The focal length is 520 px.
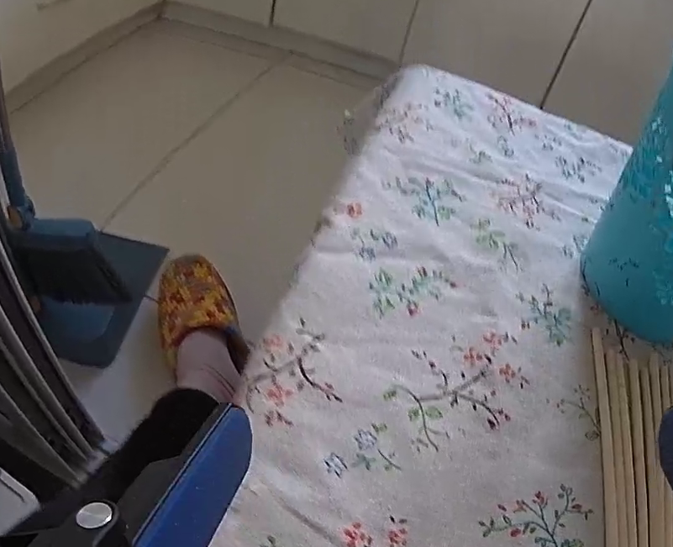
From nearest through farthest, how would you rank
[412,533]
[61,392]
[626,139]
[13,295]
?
[412,533] < [13,295] < [61,392] < [626,139]

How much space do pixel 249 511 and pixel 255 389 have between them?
0.186 ft

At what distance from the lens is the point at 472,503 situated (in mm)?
201

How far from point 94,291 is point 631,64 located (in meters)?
1.153

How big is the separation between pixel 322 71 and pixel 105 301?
934 mm

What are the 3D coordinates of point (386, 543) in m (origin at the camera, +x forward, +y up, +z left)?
(0.186, -0.107, -0.015)

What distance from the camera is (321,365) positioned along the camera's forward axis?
238mm

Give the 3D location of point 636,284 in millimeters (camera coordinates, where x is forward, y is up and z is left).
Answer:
(265, -7, -173)

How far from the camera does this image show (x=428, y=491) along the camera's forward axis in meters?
0.203

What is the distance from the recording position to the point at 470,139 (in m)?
0.387

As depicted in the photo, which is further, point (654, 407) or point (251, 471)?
point (654, 407)

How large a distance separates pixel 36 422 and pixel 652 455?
21.60 inches

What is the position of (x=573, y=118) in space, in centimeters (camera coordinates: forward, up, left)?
(113.5, 38.9, -57.1)

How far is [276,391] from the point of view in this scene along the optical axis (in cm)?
22.4

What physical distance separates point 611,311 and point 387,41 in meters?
1.091

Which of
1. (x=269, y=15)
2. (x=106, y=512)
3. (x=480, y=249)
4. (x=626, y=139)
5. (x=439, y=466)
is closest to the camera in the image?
(x=106, y=512)

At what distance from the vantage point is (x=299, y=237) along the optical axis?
910 mm

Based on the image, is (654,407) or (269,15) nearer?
(654,407)

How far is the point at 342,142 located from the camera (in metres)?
1.104

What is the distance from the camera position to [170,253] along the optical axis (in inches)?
33.00

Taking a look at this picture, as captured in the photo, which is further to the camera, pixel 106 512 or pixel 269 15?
pixel 269 15

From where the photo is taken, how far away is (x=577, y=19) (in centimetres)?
96.6

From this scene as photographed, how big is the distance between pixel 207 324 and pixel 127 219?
14.07 inches
